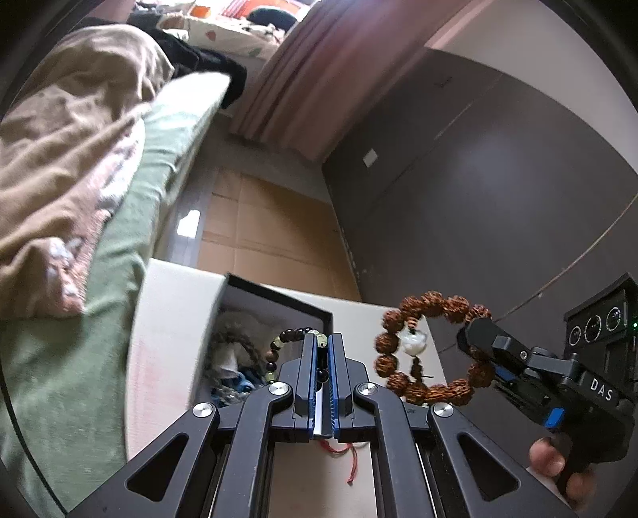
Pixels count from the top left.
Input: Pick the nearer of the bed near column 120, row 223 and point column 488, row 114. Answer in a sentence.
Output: The bed near column 120, row 223 is nearer the lens.
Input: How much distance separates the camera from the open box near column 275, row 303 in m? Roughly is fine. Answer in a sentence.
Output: I'd estimate 0.22 m.
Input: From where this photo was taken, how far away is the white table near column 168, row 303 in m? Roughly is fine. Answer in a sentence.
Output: Its depth is about 0.20 m.
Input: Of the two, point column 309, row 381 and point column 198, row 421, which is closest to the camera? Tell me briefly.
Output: Should be point column 198, row 421.
